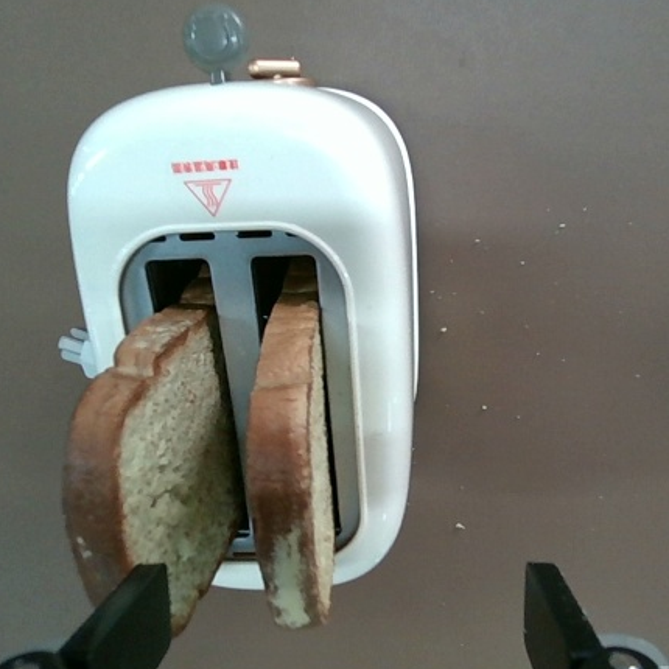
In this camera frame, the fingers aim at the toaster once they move up.
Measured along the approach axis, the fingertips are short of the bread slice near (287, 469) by 1.1 cm.
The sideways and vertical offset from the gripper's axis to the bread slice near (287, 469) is 1.9 cm to the left and 2.6 cm up.
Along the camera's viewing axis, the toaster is 21.2 cm out.
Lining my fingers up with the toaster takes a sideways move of 4.5 cm to the left.
